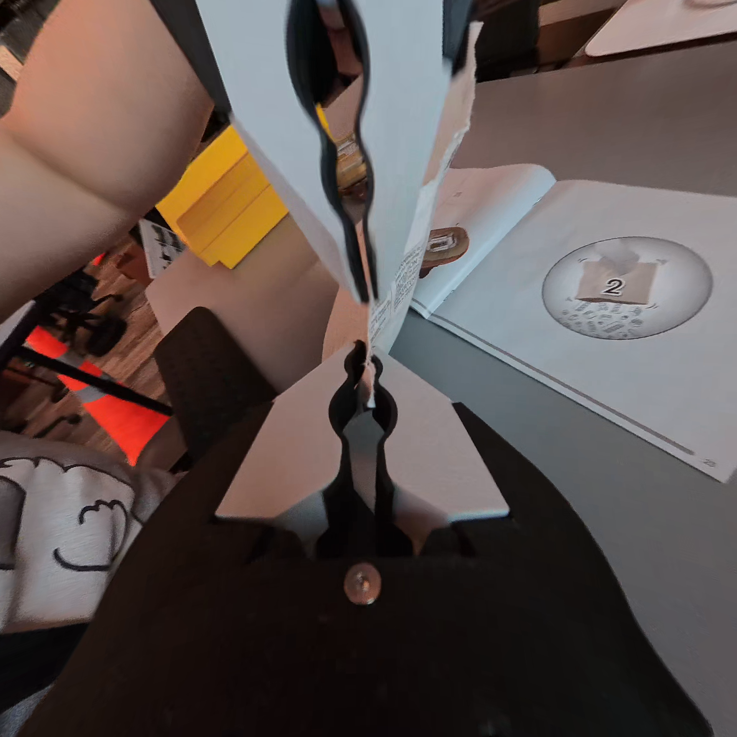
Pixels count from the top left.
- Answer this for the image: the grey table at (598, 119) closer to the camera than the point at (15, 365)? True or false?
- True.
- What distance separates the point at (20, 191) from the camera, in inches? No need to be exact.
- 8 in.
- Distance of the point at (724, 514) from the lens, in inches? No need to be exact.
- 5 in.
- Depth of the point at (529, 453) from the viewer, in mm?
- 185 mm.
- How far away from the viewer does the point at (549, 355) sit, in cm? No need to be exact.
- 21 cm.
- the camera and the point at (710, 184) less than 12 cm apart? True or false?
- False.
